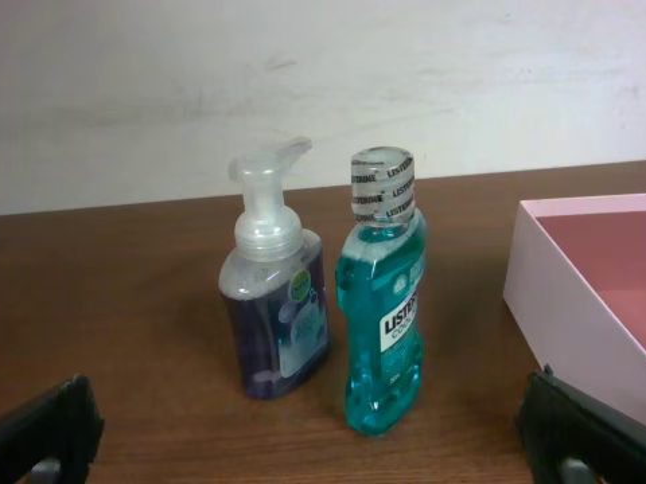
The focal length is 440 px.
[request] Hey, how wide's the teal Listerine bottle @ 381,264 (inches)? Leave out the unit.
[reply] 1.7
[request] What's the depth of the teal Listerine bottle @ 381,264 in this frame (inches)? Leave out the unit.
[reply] 8.3
